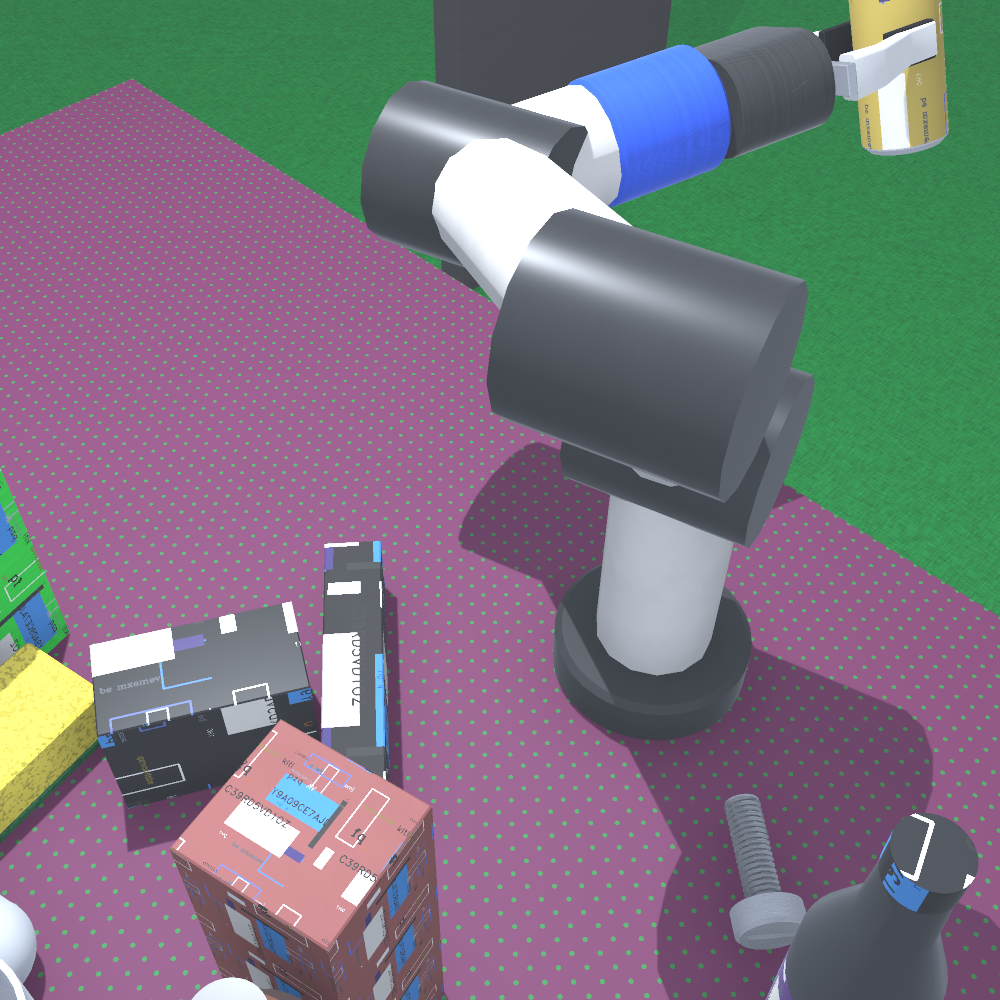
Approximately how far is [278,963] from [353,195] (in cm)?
233.5

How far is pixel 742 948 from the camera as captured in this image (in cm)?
63.7

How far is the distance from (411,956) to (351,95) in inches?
105.62

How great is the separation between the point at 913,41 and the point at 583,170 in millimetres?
226

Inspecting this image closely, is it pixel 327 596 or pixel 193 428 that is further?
pixel 193 428

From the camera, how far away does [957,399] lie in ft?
7.342

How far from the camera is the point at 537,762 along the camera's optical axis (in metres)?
0.709

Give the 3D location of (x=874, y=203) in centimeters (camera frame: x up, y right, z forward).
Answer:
(64.1, 81.0, 265.4)

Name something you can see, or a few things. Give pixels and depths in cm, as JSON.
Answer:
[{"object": "bolt", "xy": [760, 881], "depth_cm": 63.4}]

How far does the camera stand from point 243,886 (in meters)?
0.456

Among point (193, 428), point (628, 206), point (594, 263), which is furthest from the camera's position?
point (628, 206)

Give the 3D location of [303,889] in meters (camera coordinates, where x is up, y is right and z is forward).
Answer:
(-0.145, -0.073, 0.456)

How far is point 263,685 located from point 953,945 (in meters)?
0.386

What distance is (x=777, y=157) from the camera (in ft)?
9.094

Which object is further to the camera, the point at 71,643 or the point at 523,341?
the point at 71,643

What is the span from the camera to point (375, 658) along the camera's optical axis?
700 mm

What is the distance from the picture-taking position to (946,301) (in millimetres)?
2429

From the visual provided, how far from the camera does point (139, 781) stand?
2.199 ft
